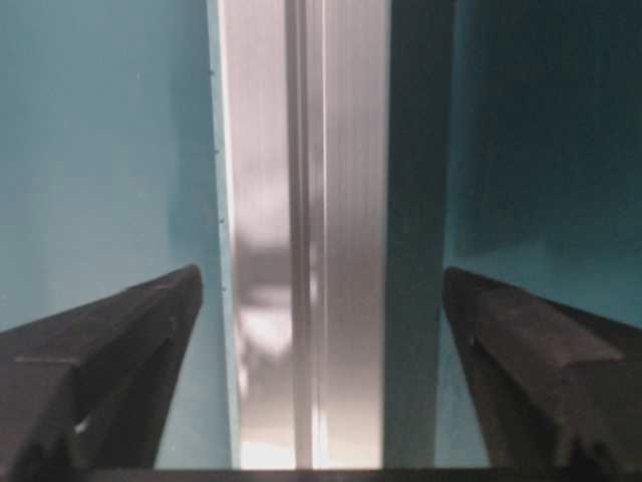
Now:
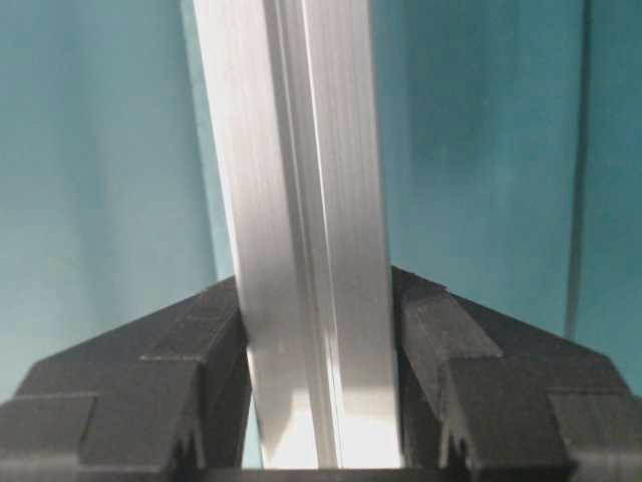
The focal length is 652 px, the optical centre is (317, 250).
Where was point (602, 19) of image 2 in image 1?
out of view
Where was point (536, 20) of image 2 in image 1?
out of view
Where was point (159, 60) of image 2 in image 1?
[161, 111]
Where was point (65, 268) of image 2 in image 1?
out of view
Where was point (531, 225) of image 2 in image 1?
out of view
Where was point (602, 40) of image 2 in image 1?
out of view
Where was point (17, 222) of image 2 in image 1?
out of view
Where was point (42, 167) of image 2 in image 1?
out of view
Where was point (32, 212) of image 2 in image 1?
out of view
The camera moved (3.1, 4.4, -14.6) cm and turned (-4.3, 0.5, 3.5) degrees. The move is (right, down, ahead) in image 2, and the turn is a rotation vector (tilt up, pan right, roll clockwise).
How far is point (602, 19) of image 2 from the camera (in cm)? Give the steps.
Match in image 1: out of view, so can't triangulate
Depth by eye ~ 30.7 cm
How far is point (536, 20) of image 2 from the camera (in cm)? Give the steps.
Match in image 1: out of view, so can't triangulate
Depth by eye ~ 30.7 cm
